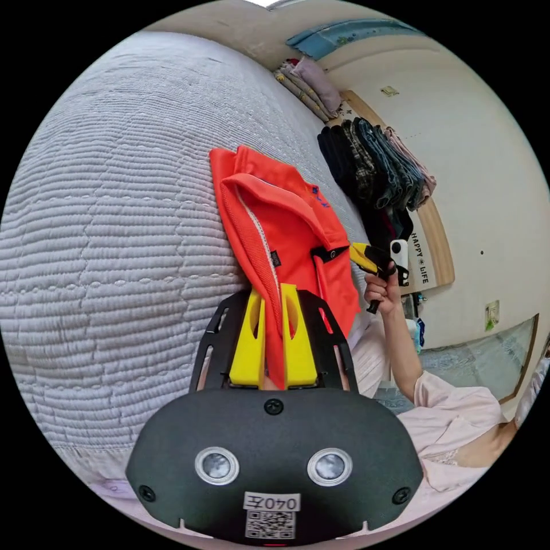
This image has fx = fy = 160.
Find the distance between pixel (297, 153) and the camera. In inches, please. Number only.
14.4
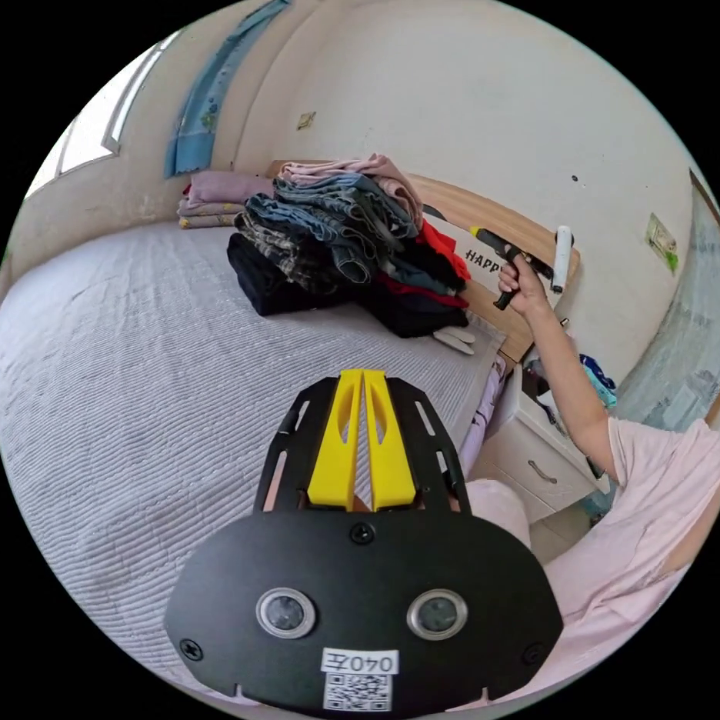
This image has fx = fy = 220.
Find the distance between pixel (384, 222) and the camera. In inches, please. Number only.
18.4
